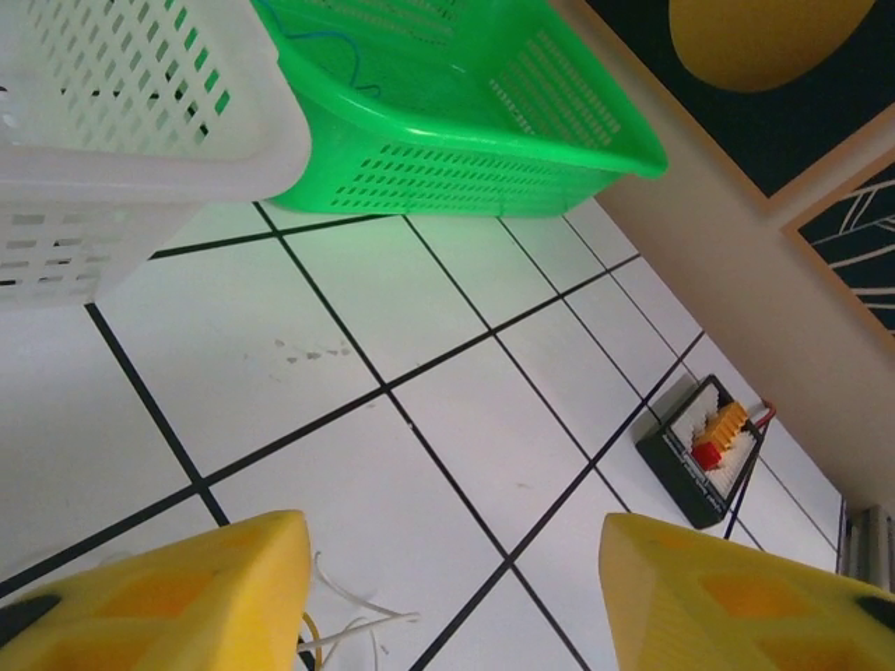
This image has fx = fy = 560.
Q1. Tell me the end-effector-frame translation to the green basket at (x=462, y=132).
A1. 0.5 cm to the right, 4.5 cm up, 19.8 cm forward

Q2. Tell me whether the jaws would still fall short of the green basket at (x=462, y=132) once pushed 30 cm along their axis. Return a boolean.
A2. False

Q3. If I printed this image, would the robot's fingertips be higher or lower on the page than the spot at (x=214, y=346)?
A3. Lower

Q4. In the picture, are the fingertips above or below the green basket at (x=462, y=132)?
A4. Below

